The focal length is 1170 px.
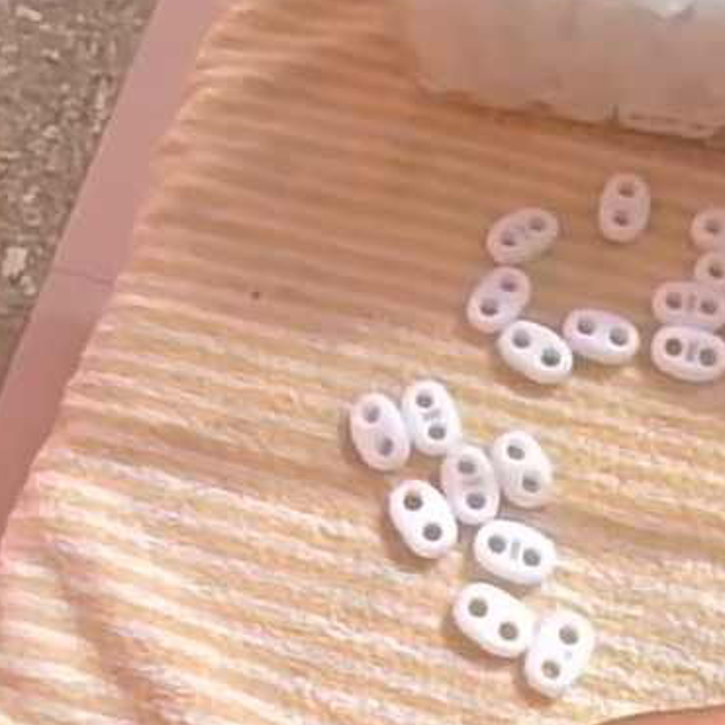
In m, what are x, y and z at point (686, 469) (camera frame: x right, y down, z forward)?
(0.093, 0.030, 0.330)

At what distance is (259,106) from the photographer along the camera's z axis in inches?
14.94

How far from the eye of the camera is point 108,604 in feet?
1.043

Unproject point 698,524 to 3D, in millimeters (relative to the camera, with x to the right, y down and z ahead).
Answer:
(94, 45, 324)

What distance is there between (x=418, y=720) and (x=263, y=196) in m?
0.166

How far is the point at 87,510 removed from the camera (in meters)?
0.334

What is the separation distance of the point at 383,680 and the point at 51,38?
84.2cm

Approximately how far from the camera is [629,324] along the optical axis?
34.2cm

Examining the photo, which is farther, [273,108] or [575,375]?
[273,108]

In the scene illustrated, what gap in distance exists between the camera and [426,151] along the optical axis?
0.375 metres

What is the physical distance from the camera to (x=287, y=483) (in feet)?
1.098

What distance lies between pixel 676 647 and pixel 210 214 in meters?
0.189

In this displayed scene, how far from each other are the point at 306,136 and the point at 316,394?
88 mm

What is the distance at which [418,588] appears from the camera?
1.056 ft

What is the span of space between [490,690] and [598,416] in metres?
0.084

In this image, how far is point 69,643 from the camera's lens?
320 millimetres

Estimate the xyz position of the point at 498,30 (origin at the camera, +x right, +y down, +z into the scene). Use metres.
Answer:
(0.038, -0.093, 0.326)

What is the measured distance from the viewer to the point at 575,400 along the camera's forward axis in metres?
0.339

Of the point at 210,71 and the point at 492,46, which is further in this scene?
the point at 210,71

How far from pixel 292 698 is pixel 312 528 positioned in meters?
0.046

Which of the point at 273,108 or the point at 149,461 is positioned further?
the point at 273,108
